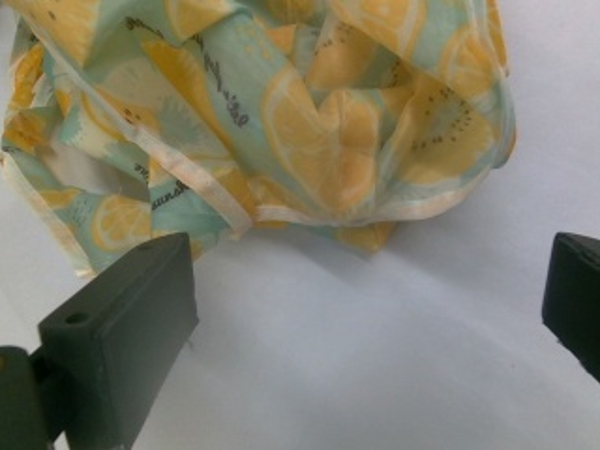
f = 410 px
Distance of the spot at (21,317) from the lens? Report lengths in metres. 0.209
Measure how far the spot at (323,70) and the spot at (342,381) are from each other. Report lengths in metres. 0.124
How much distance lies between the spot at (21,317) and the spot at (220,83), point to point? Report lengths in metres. 0.168
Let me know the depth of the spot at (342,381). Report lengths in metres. 0.171
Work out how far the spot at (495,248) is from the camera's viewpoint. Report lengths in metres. 0.172
